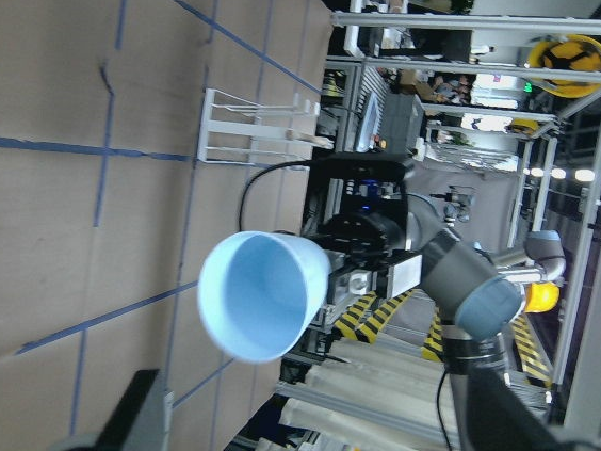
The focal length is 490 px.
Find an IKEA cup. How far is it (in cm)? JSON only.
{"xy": [262, 285], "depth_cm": 35.7}
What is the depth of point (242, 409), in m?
1.314
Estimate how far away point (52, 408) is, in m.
0.638
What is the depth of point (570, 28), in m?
1.178
